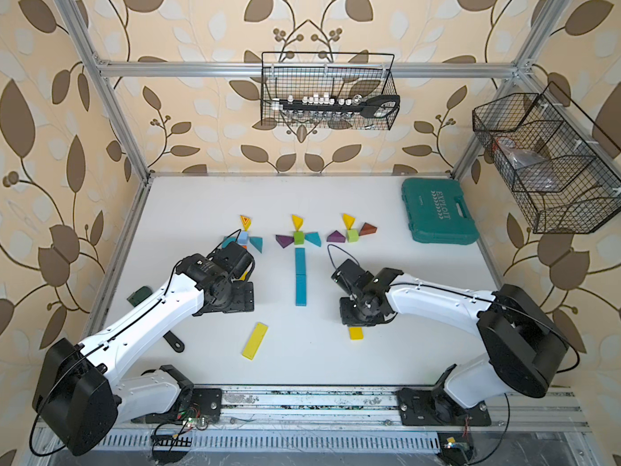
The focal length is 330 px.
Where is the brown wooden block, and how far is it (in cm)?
(367, 228), 104.4 cm
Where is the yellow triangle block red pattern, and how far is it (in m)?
(246, 222), 1.064 m
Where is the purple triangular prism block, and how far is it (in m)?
(284, 240), 1.034 m
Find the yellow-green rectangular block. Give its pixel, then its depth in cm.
(256, 338), 85.8 cm
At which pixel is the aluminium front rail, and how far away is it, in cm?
(378, 407), 76.2 cm
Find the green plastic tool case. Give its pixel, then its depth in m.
(437, 211), 1.057 m
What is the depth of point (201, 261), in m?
0.579
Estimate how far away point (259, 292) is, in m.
1.007
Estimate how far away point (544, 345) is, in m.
0.457
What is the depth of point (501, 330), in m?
0.443
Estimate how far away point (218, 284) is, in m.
0.562
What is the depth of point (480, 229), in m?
1.137
